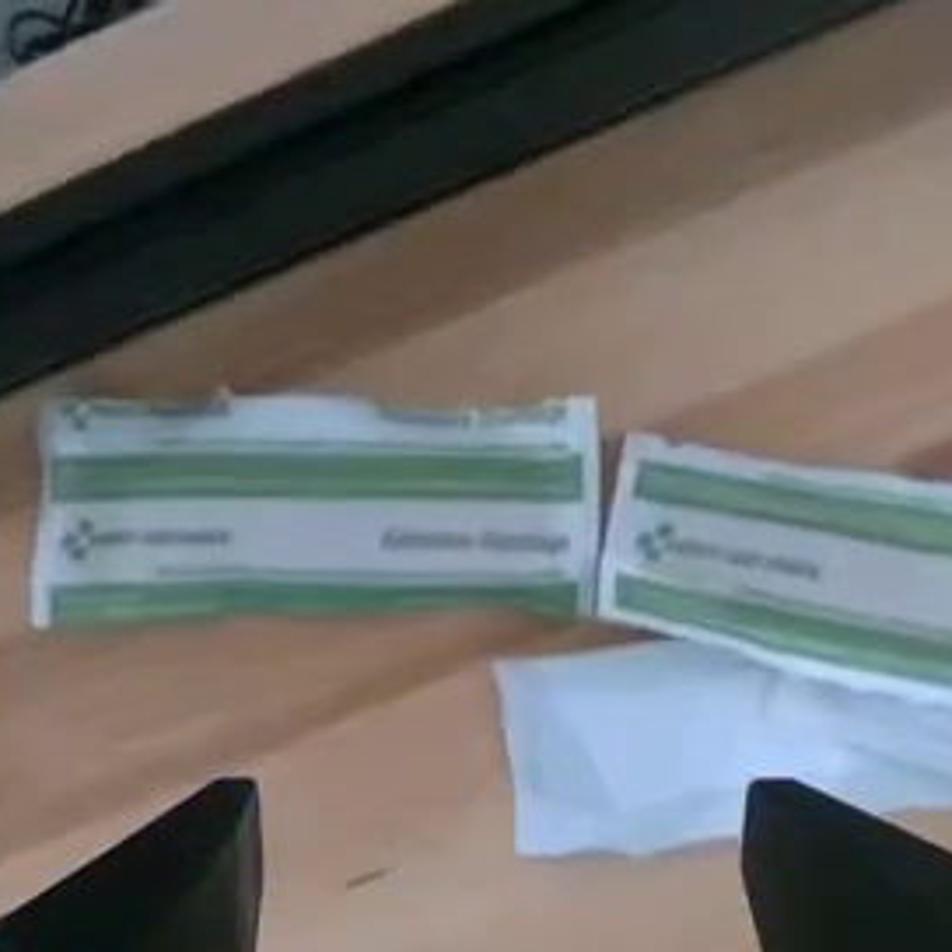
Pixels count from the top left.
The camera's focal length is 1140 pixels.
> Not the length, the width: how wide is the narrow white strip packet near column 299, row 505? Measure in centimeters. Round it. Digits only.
3
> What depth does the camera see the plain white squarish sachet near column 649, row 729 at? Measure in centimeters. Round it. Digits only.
18
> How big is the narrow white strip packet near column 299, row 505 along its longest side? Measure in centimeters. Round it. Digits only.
8
